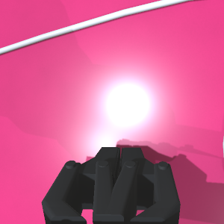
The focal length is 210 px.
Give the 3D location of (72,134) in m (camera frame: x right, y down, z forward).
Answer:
(-0.024, 0.015, 0.140)

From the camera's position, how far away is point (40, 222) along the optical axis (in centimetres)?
14.9

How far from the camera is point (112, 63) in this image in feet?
0.427

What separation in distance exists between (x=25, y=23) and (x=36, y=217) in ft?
0.438

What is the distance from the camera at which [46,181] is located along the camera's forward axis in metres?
0.147

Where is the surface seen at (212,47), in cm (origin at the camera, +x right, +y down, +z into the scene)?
(5.6, -3.6, 10.9)

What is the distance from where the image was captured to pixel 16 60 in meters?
0.155

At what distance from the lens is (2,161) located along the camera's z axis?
0.525ft

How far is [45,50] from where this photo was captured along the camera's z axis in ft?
0.482

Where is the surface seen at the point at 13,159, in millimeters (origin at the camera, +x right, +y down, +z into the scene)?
(-68, 34, 157)

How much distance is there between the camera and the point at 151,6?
11.8cm

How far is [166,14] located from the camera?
0.388ft

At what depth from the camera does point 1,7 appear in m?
0.159
